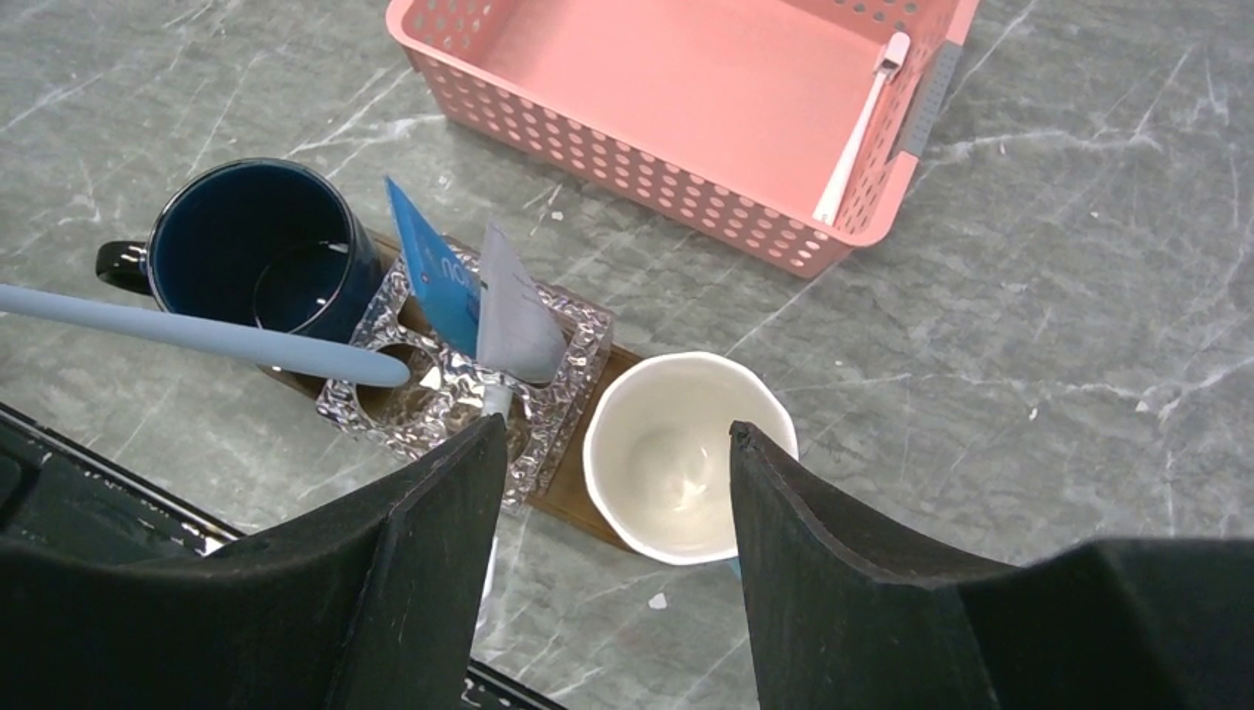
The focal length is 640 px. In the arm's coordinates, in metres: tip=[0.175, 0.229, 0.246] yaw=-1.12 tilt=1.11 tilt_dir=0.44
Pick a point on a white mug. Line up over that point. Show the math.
White mug: pixel (682, 451)
Where the gripper would land: (620, 465)
Error right in the picture ≈ 0.025 m
Error up in the picture ≈ 0.006 m
Picture right, in the arm's axes = (cos(yaw), sin(yaw)) = (cos(-1.12), sin(-1.12)) = (0.436, -0.900)
Picture up, in the arm's axes = (-sin(yaw), cos(yaw)) = (0.900, 0.436)
Move = error right × picture right + error up × picture up = 0.025 × (0.436, -0.900) + 0.006 × (0.900, 0.436) = (0.016, -0.020) m
Goal = tip + move = (0.175, 0.229) + (0.016, -0.020) = (0.191, 0.209) m
Length of the move = √(0.016² + (-0.020)²) = 0.026 m
Lined up to begin with (within 0.02 m)? 0.026 ≥ 0.02, so no
